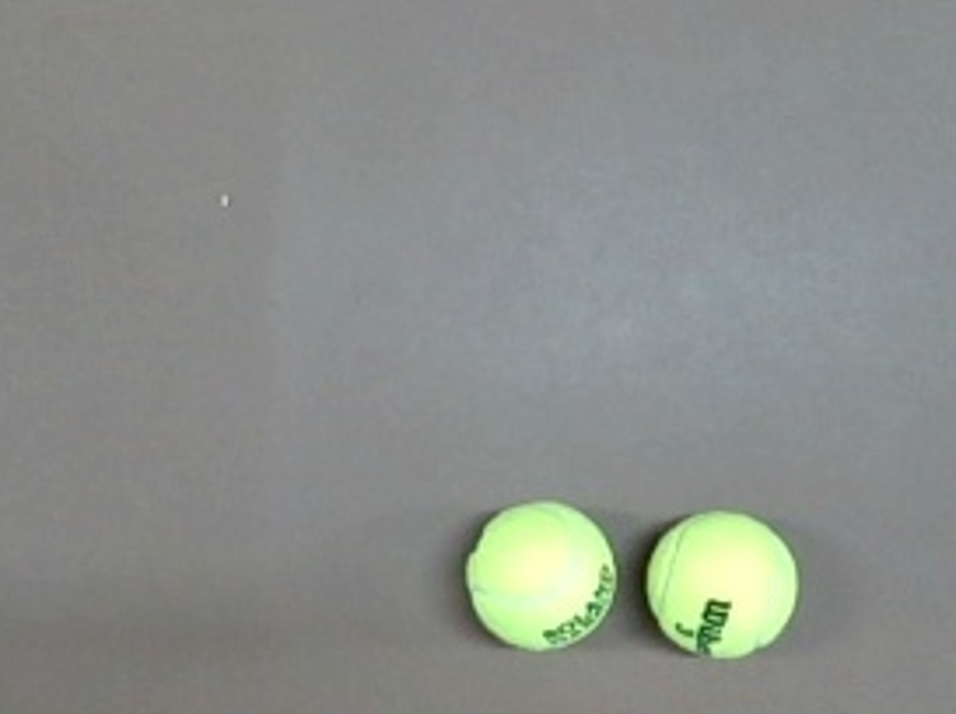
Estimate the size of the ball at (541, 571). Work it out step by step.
Real span: about 6.5 cm
Edges: (541, 502), (541, 649)
Apparent span = 649 - 502 = 147 px
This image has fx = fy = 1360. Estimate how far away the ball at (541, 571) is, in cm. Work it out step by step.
Distance = focal length * real span / apparent span = 1360 * 6.5 / 147 = 60.1 cm
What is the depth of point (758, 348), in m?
0.642
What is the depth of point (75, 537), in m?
0.650
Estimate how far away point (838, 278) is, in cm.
63.9
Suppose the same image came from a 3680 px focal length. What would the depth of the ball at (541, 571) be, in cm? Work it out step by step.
Distance = focal length * real span / apparent span = 3680 * 6.5 / 147 = 162.7 cm
